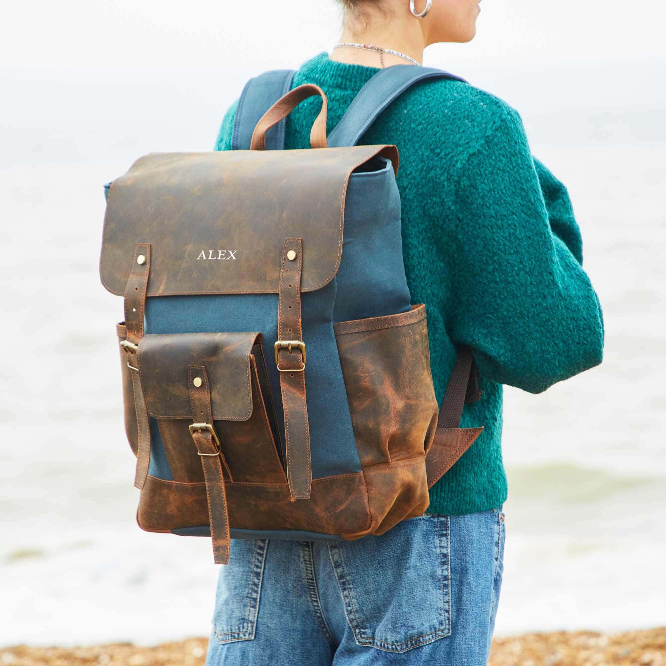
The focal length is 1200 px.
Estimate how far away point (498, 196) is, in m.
1.386
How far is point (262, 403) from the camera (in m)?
1.360
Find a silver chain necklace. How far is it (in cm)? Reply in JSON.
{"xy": [375, 49], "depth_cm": 153.4}
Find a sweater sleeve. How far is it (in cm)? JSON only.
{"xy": [520, 269], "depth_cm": 140.0}
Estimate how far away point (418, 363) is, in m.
1.402
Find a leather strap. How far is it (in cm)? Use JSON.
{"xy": [293, 370], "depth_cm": 134.5}
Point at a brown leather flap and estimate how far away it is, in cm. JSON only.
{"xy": [229, 217], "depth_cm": 138.4}
